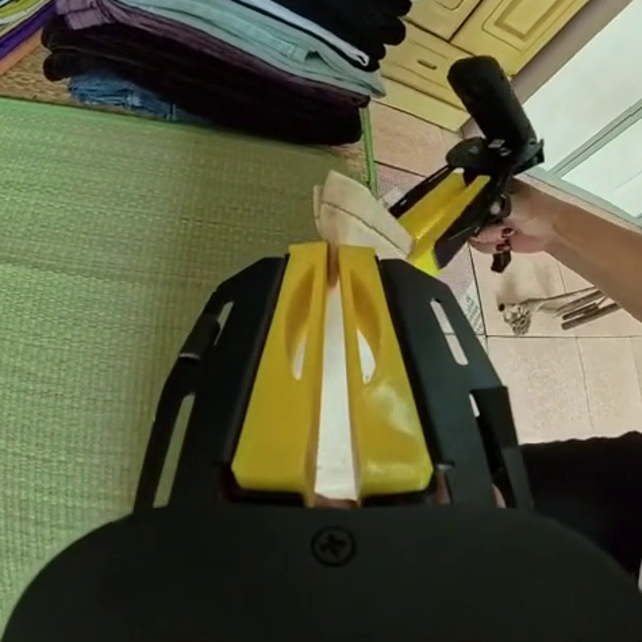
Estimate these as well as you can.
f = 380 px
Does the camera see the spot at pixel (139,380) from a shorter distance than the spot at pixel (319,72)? Yes
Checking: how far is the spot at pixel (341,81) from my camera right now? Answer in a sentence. That's 41.5 centimeters.
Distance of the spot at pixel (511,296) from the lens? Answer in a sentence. It's roughly 147.6 centimeters from the lens.
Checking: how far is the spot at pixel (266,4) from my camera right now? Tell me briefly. 31.2 centimeters or so.
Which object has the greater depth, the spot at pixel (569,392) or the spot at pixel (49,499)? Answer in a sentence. The more distant is the spot at pixel (569,392).
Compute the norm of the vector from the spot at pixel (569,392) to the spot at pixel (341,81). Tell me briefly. Looks like 159.8 centimeters.
